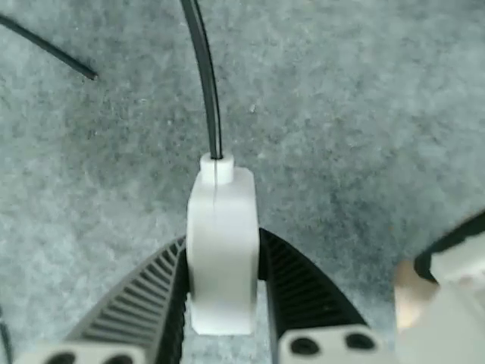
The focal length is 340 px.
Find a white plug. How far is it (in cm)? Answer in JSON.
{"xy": [220, 220], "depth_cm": 10.5}
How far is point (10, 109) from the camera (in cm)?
15.8
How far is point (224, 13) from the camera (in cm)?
13.6
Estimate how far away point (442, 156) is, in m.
0.144
